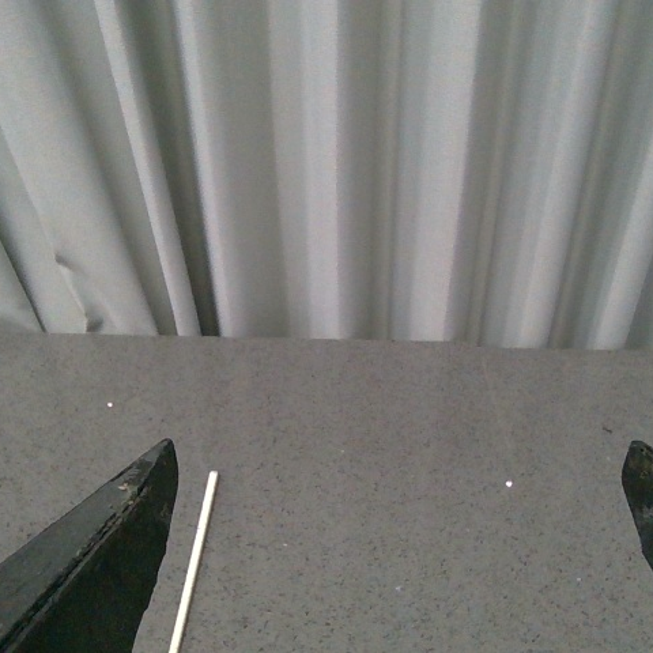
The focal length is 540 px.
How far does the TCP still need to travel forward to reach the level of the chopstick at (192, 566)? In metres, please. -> 0.187 metres
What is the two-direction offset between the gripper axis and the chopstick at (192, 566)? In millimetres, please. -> left by 123 millimetres and down by 286 millimetres
